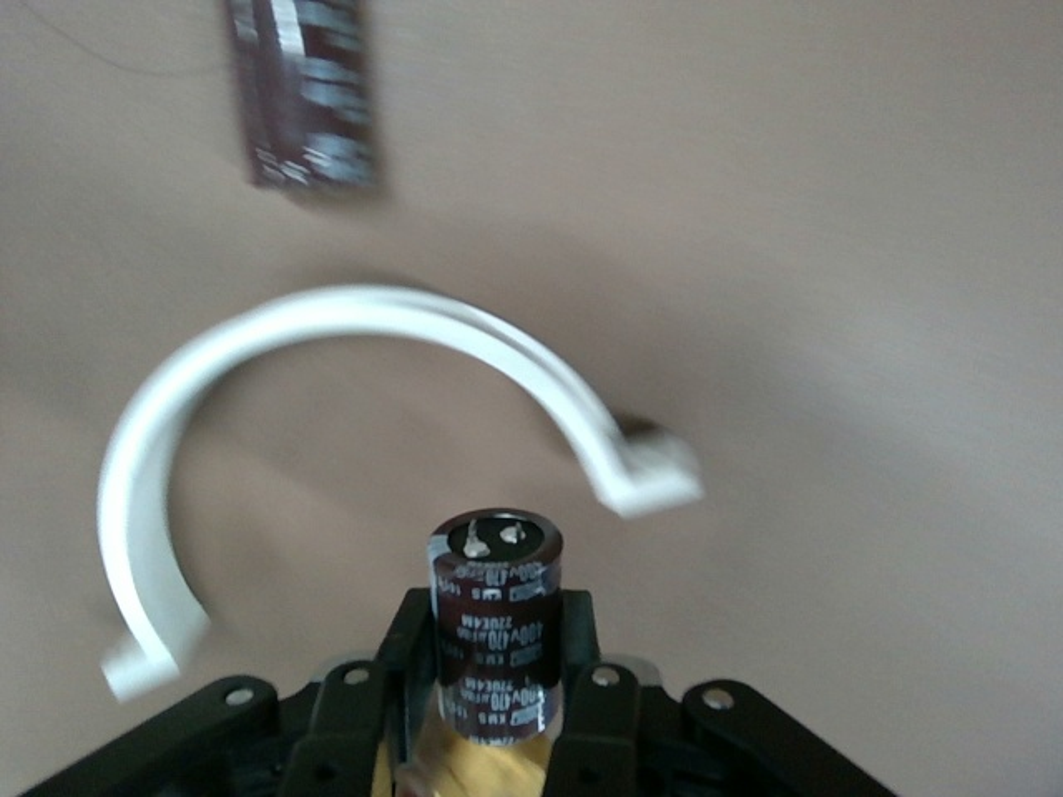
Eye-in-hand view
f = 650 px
With only leftward moves allowed in the camera's view, which of the dark brown electrolytic capacitor or the white curved clip should be moved to close the gap between them? Answer: the dark brown electrolytic capacitor
Seen from the reverse side of a transparent slide of this photo, which side of the white curved clip is the dark brown electrolytic capacitor on: left or right? Answer: left
